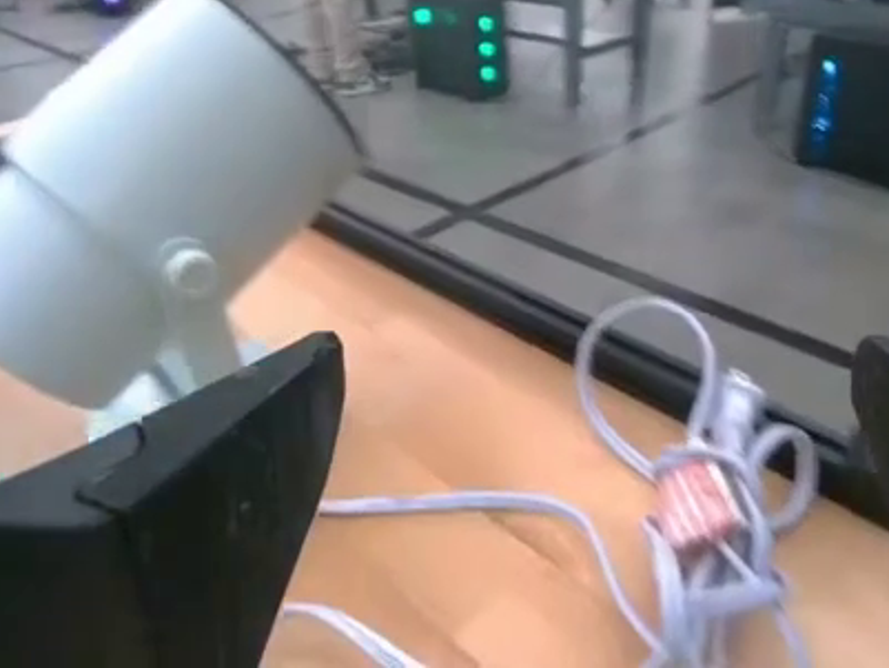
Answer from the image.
Operator: I need the length of the white lamp near (x=189, y=149).
A: 6.0 in
B: 1.3 in
C: 12.9 in
D: 2.8 in
Robot: A
